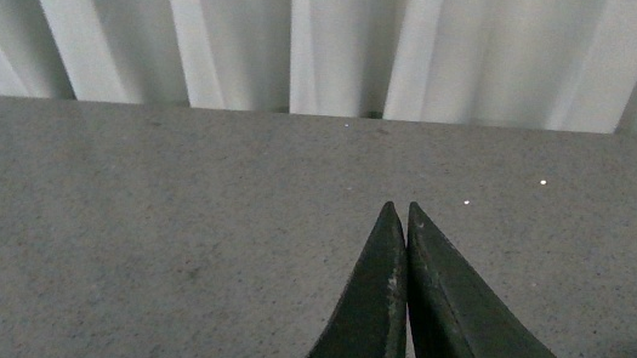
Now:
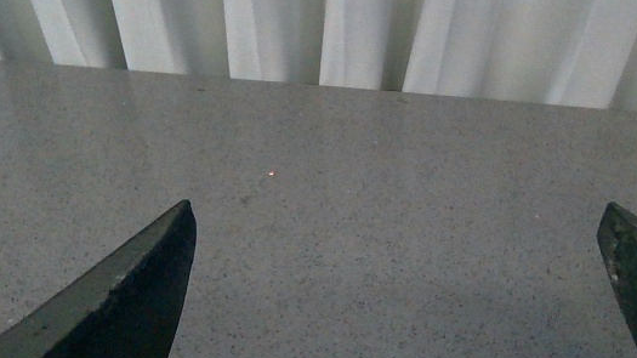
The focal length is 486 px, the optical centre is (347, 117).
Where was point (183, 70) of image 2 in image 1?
[139, 100]
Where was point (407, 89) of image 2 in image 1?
[388, 115]
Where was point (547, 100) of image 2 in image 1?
[547, 125]
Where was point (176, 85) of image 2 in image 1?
[128, 119]
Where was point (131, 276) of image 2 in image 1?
on the gripper
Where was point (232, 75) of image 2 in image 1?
[192, 105]
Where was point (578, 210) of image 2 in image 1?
[583, 274]
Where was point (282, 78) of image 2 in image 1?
[248, 106]
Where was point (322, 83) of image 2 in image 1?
[293, 111]
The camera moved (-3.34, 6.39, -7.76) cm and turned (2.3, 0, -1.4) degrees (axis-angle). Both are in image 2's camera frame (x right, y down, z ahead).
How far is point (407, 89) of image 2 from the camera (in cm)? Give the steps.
Match in image 1: (388, 115)
Lens distortion: small
Corrected for the turn = (388, 115) rotated by (-2.3, 0, 1.4) degrees = (388, 136)
Shift in y = 136 - 89 = 47 px
Pixels from centre = 136 - 117 = 19 px
Depth = (focal length * move down - pixels from centre * move ahead) / shift = (486 * 6.39 - 19 * (-7.76)) / 47 = (3105.54 - (-147.44)) / 47 = 3252.98 / 47 = 69.2 cm
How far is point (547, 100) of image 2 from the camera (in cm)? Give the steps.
Match in image 1: (547, 125)
Lens distortion: small
Corrected for the turn = (547, 125) rotated by (-2.3, 0, 1.4) degrees = (547, 149)
Shift in y = 149 - 100 = 49 px
Pixels from centre = 149 - 117 = 32 px
Depth = (focal length * move down - pixels from centre * move ahead) / shift = (486 * 6.39 - 32 * (-7.76)) / 49 = (3105.54 - (-248.32)) / 49 = 3353.86 / 49 = 68.4 cm
